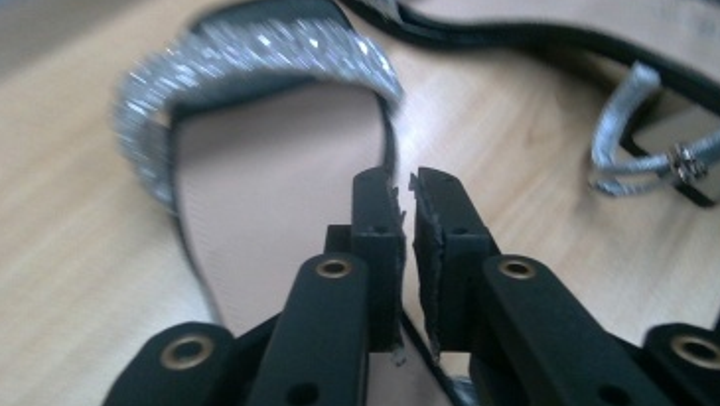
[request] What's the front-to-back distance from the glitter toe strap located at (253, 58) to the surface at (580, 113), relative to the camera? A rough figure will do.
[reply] 3 inches
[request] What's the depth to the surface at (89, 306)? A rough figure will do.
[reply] 6 inches
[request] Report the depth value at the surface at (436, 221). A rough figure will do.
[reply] 3 inches
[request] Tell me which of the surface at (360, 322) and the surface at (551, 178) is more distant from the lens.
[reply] the surface at (551, 178)
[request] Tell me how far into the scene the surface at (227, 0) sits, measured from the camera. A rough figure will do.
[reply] 8 inches
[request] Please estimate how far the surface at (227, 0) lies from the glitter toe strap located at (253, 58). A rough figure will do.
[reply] 4 inches
